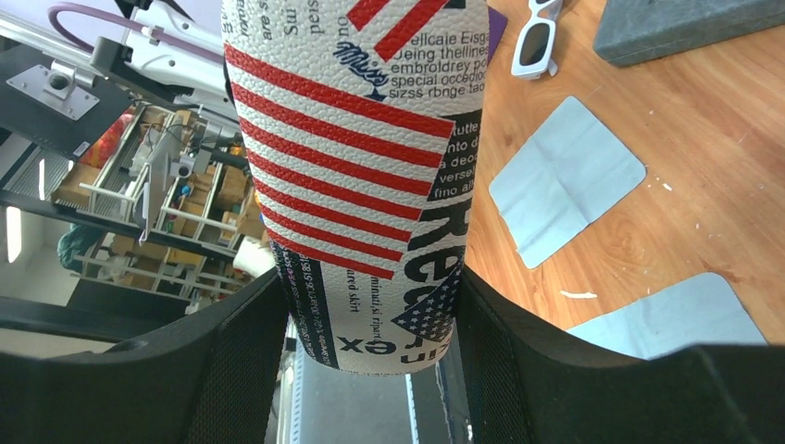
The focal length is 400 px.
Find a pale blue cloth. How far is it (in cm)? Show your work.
Location: (573, 170)
Edges: (511, 232), (611, 132)
Size in pixels = √((611 - 511)² + (232 - 132)²) = 141 px
Physical size ≈ 13.1 cm
Depth = focal length × physical size / size in pixels = 400 × 13.1 / 141 = 37.2 cm
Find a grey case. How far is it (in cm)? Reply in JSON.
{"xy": [650, 30], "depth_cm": 30.9}
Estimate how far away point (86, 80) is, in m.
0.807
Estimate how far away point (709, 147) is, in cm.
27.8
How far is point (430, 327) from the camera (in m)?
0.132
